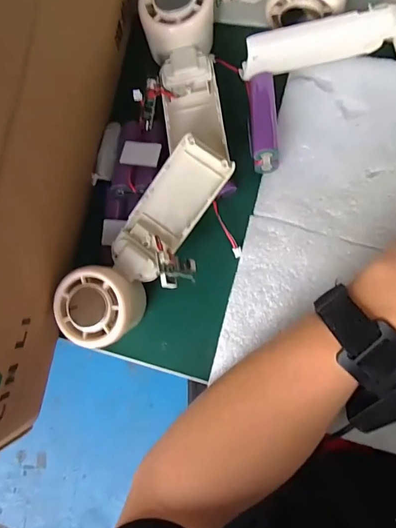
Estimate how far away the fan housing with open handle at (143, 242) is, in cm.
29.1
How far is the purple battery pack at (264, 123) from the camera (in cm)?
30.1
